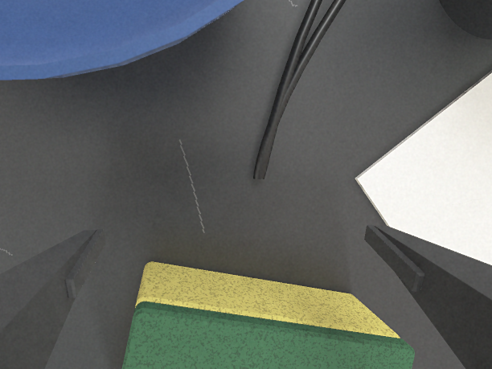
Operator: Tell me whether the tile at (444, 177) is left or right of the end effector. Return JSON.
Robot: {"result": "right"}
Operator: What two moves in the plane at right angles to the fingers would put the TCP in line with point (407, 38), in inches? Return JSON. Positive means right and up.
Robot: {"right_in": 3.6, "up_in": 2.5}
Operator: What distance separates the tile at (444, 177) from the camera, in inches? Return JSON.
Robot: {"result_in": 5.7}
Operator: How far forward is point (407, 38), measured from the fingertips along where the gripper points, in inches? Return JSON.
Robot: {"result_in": 2.8}
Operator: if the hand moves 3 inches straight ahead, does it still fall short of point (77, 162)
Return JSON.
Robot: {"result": false}
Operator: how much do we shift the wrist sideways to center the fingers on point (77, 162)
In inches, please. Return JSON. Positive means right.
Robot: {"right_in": -2.6}
